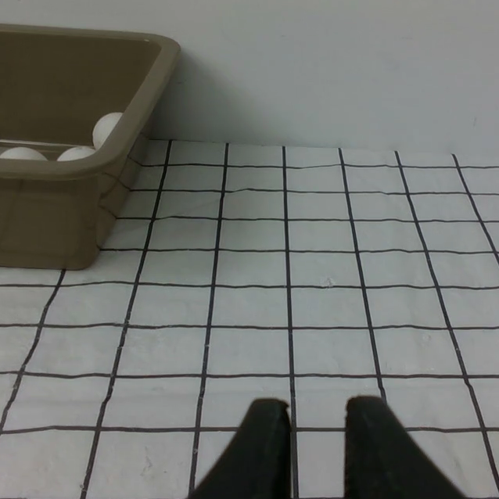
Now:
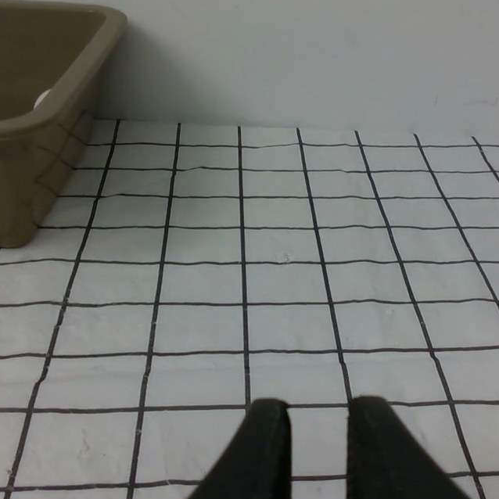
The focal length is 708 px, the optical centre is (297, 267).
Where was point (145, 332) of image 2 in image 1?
[199, 355]
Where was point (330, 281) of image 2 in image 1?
[370, 306]
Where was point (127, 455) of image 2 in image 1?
[185, 473]
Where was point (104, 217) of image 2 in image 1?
[159, 240]
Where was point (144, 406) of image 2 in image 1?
[199, 426]
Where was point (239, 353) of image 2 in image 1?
[285, 376]
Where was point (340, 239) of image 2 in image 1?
[380, 263]
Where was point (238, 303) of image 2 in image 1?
[283, 326]
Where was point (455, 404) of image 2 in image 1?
[487, 431]
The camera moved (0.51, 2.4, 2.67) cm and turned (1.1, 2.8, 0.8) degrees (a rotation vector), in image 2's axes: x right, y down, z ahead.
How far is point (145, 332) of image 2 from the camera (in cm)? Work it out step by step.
Match in image 1: (199, 355)
Lens distortion: small
Without the rotation = (199, 355) rotated by (-1.1, -2.8, -0.8) degrees = (165, 371)
Parallax in y = 371 - 332 = 39 px
Pixels from centre = 371 - 267 = 104 px
Depth = (focal length * move down - pixels from centre * move ahead) / parallax = (708 * 2.4 - 104 * 2.67) / 39 = (1699.2 - 277.68) / 39 = 1421.52 / 39 = 36.4 cm
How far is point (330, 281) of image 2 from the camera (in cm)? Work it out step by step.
Match in image 1: (370, 306)
Lens distortion: small
Without the rotation = (370, 306) rotated by (-1.1, -2.8, -0.8) degrees = (336, 319)
Parallax in y = 319 - 281 = 38 px
Pixels from centre = 319 - 267 = 52 px
Depth = (focal length * move down - pixels from centre * move ahead) / parallax = (708 * 2.4 - 52 * 2.67) / 38 = (1699.2 - 138.84) / 38 = 1560.36 / 38 = 41.1 cm
